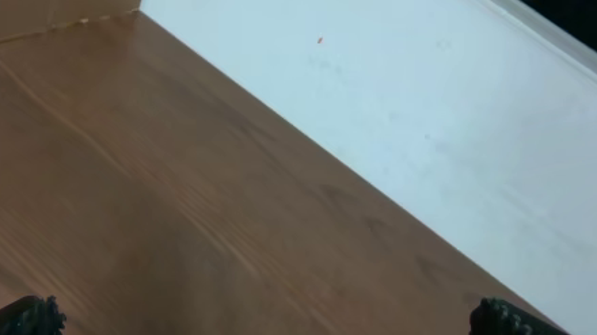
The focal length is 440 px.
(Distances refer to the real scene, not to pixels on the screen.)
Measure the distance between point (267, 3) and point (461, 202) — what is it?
484 millimetres

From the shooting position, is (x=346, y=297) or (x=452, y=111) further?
(x=452, y=111)

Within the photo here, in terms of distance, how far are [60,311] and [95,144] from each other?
241mm

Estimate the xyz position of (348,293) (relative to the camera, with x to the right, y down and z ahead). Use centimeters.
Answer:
(6.8, 17.7, 62.4)

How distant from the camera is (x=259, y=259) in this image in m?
0.586

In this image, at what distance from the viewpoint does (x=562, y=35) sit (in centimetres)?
65.7

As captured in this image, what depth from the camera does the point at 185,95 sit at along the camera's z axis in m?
0.748

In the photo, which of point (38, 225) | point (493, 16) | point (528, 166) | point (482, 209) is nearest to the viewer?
point (38, 225)

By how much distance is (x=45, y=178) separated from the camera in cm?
50.3

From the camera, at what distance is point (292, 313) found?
1.810 ft

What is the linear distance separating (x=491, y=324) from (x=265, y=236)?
535 millimetres

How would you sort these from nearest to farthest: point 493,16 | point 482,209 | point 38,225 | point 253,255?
point 38,225, point 253,255, point 493,16, point 482,209

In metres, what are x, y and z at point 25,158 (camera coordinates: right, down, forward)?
(-0.331, -0.012, 0.508)

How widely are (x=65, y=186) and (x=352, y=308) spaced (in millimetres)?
403

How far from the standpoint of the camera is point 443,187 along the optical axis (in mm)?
795

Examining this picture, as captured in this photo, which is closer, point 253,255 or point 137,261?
point 137,261

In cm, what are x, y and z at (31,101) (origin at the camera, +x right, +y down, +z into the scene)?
(-36.4, -9.1, 57.2)

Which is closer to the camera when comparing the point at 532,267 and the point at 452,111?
the point at 452,111

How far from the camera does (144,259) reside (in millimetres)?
497

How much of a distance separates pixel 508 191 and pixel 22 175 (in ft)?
2.372

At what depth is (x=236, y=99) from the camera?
81.6 centimetres

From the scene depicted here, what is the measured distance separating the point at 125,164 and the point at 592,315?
0.823 meters

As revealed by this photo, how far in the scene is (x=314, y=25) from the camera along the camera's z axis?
74.6 cm
